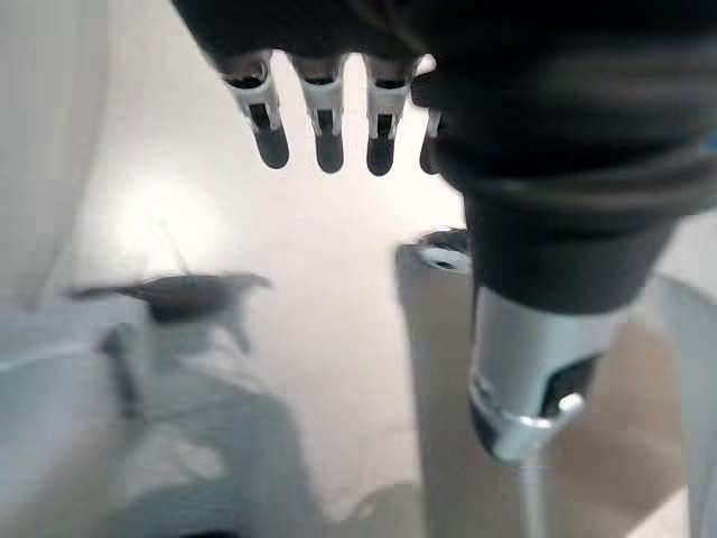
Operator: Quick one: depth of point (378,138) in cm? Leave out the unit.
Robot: 20.3
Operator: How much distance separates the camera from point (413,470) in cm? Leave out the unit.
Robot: 67.2
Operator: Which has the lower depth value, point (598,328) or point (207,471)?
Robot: point (598,328)
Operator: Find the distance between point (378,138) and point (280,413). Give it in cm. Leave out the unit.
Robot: 49.9
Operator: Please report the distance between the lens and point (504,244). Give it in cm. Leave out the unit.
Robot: 8.8
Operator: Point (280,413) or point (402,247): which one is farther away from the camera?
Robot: point (402,247)
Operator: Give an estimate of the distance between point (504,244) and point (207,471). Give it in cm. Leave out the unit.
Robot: 59.9
